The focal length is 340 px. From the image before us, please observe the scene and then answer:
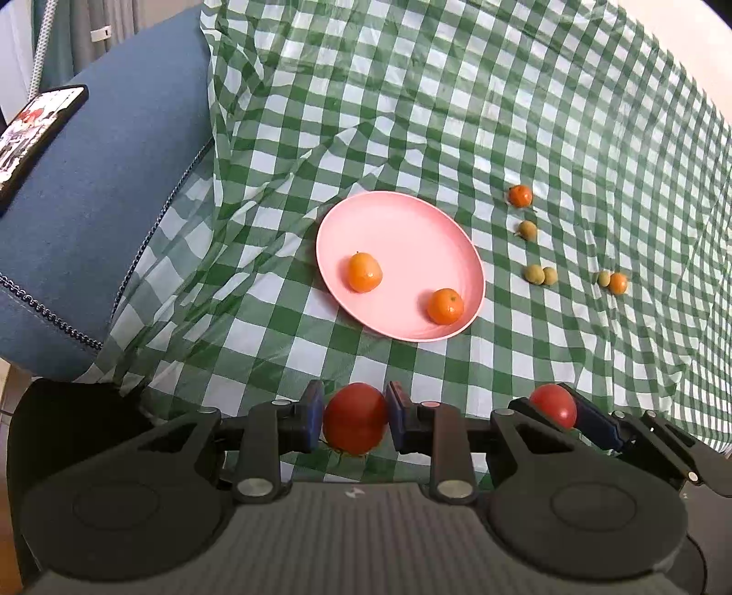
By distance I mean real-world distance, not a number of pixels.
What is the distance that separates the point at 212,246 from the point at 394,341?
205mm

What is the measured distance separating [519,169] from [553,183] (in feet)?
0.24

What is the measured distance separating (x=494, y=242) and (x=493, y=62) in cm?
35.3

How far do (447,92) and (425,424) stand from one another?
0.58m

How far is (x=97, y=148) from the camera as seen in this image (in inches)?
7.57

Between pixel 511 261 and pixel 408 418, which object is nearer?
pixel 408 418

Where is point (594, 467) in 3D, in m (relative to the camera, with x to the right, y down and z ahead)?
(0.054, 0.037, 0.056)

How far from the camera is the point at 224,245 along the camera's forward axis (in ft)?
1.07

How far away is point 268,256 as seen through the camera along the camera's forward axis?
344 mm

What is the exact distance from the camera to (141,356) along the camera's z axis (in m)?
0.25

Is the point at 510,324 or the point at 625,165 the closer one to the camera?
the point at 510,324

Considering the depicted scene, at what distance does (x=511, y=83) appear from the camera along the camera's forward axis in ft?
1.58

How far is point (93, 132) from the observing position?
19.0 centimetres

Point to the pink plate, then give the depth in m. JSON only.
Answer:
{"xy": [411, 214], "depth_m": 0.413}

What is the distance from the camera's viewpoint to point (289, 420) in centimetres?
9.8

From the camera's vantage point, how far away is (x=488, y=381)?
0.34m

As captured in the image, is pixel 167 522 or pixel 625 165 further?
pixel 625 165

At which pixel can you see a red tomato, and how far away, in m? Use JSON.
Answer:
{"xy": [355, 419], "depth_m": 0.127}

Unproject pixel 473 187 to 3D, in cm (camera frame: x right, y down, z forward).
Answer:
(18.4, -18.5, 48.9)
